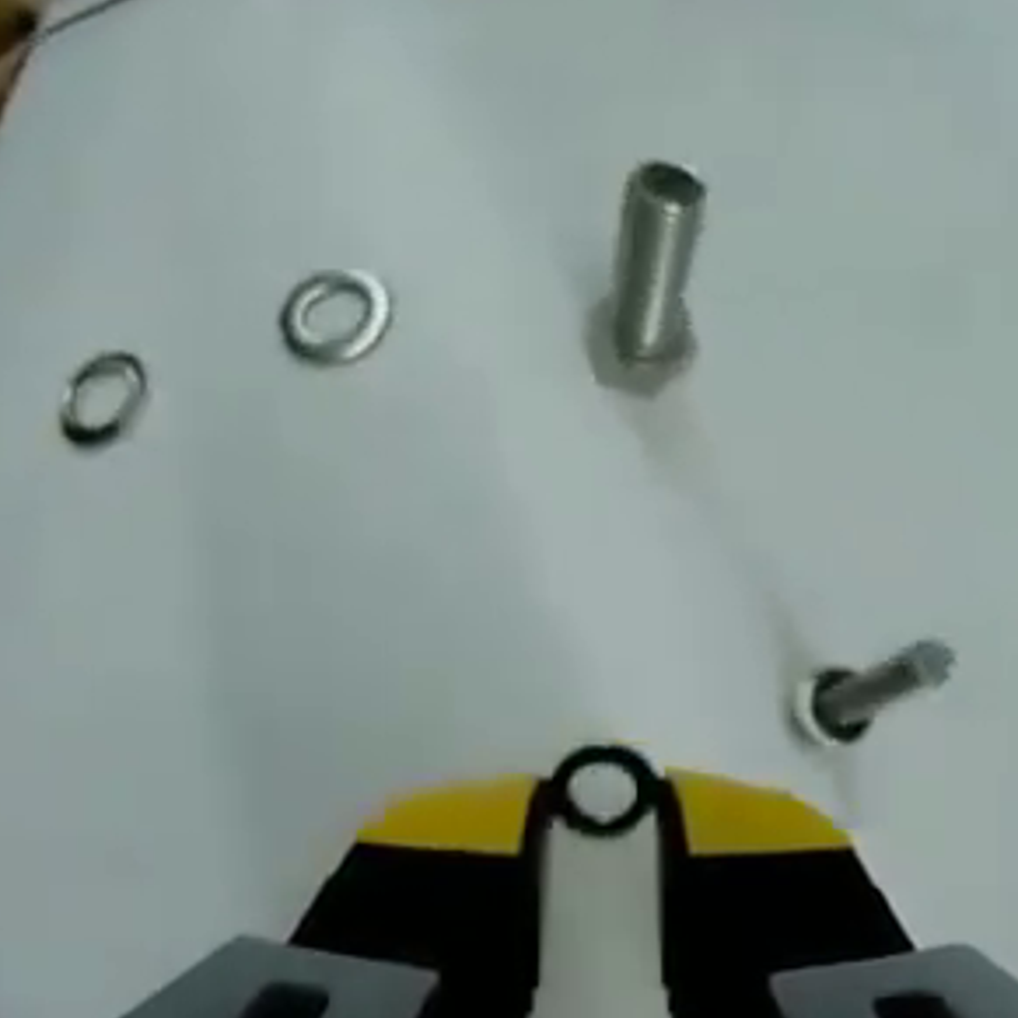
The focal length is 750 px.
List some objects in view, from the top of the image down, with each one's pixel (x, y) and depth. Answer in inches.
1. silver metal bolt: [641, 337]; 7.8 in
2. silver metal washer: [327, 348]; 8.3 in
3. silver metal washer: [120, 369]; 8.2 in
4. silver metal bolt: [837, 708]; 6.0 in

